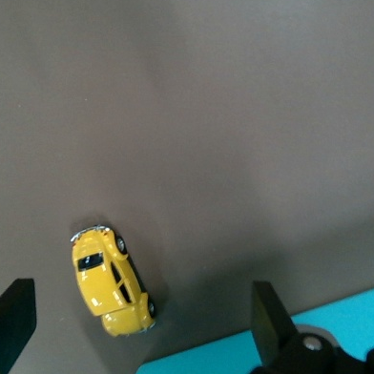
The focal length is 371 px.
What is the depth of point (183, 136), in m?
0.32
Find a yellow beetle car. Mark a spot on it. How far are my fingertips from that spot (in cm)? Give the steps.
Where the fingertips would meet: at (146, 289), depth: about 16.4 cm
Yellow beetle car: at (111, 280), depth: about 31.9 cm
Ahead = object depth - fingertip depth = 31.9 - 16.4 = 15.5 cm
Right of the fingertips: about -4.1 cm
Down from the fingertips: about 4.8 cm
Distance = sqrt(ahead^2 + right^2 + down^2) = sqrt(15.5^2 + (-4.1)^2 + 4.8^2) = 16.7 cm
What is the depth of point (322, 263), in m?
0.32
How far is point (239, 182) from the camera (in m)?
0.32
